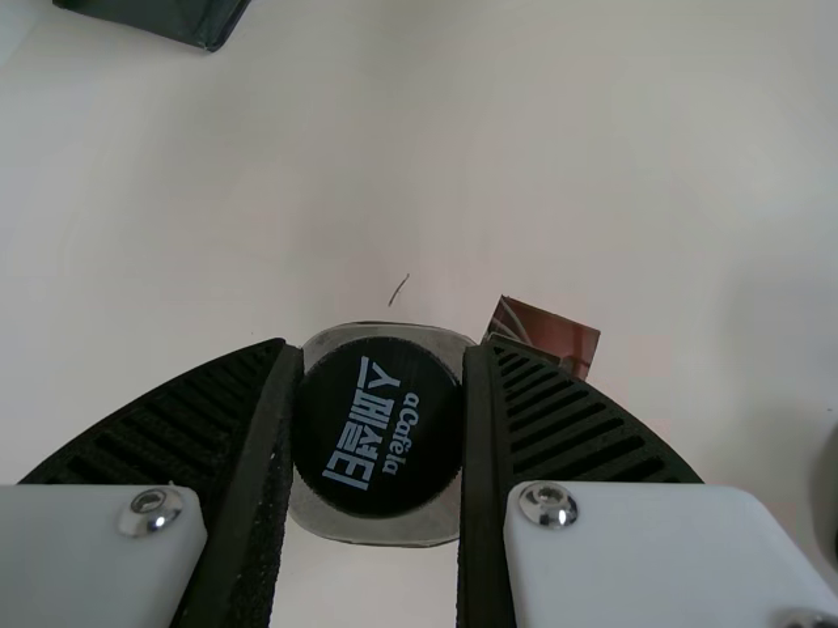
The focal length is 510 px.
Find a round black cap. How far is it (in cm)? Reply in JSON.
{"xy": [376, 428], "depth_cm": 10.7}
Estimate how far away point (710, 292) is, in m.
0.29
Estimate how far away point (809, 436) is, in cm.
26.8
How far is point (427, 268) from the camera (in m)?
0.30
